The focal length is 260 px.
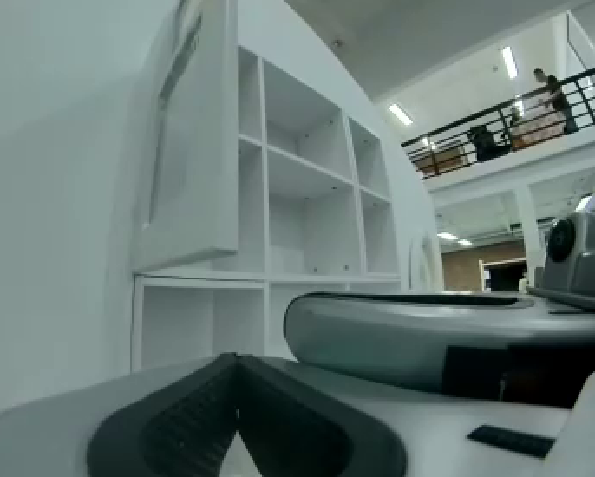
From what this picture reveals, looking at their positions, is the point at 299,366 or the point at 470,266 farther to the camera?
the point at 470,266

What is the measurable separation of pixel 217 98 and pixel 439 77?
5.621 m

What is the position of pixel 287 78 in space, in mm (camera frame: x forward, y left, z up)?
(771, 15, 515)

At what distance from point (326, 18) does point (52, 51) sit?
183.85 inches

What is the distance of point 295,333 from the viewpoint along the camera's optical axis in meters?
0.087

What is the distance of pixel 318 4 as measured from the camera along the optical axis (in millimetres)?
3379

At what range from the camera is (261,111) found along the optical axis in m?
0.627

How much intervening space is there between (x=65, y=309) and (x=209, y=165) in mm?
555

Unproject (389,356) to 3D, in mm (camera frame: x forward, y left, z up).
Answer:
(67, -25, -31)

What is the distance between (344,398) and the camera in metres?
0.077

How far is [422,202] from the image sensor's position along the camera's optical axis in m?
2.303

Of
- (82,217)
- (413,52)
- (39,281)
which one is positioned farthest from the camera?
(413,52)

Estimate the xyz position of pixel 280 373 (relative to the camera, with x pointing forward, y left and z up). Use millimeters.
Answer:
(93, 5, -51)

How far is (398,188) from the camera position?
185.8cm

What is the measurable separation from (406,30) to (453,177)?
2560 millimetres

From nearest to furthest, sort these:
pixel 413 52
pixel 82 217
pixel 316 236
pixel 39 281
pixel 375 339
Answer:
1. pixel 375 339
2. pixel 39 281
3. pixel 82 217
4. pixel 316 236
5. pixel 413 52

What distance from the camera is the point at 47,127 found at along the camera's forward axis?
0.417 metres

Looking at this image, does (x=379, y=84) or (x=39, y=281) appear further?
(x=379, y=84)

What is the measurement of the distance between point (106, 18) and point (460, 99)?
5.827 m

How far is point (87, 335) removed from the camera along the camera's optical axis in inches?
17.78

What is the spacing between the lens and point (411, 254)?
5.841ft

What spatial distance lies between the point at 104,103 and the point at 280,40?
1.079m

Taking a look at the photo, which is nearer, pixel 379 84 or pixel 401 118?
pixel 379 84
